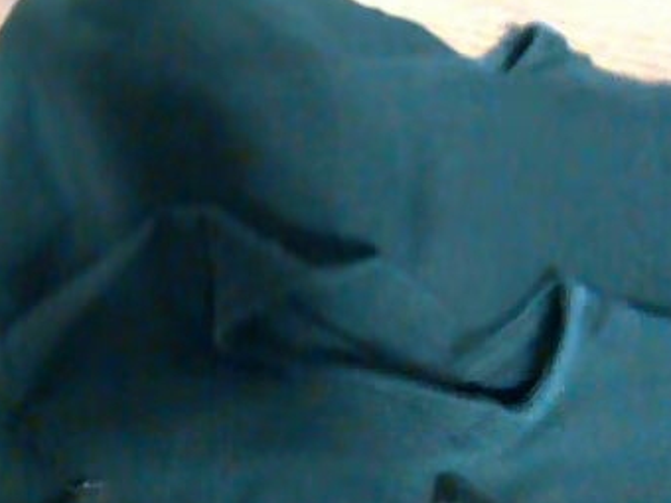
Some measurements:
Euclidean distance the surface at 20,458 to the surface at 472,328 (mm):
135
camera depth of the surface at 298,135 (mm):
200
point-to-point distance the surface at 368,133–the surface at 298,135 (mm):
23
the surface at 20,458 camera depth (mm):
152
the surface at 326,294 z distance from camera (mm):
184
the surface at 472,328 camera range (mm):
204
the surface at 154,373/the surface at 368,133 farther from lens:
surface at 368,133
